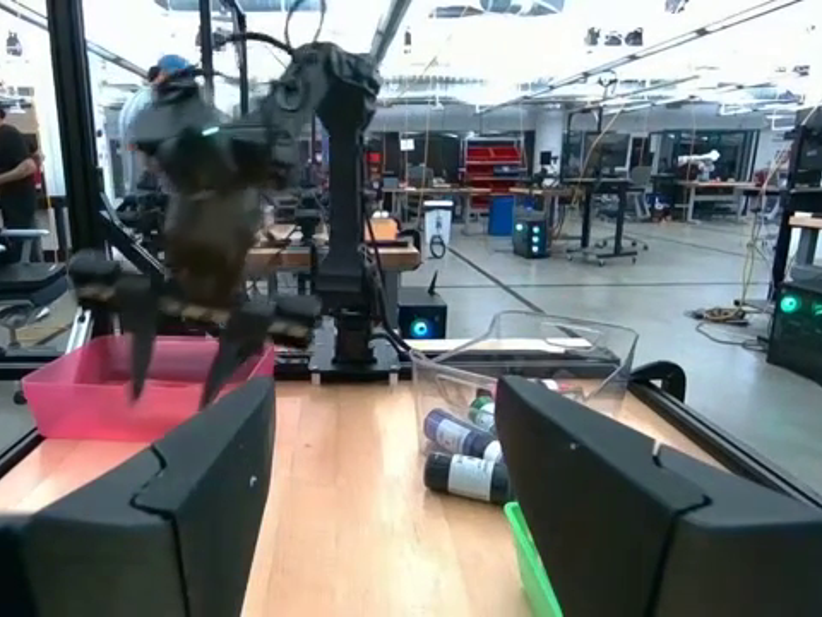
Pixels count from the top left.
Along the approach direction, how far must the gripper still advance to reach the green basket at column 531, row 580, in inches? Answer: Still 7.1 in.
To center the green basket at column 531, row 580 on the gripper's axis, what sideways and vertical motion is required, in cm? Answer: You'd move 11.5 cm right and 24.2 cm down.
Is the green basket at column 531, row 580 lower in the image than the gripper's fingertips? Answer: Yes.
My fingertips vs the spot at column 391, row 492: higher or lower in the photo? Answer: The fingertips are higher in the photo.
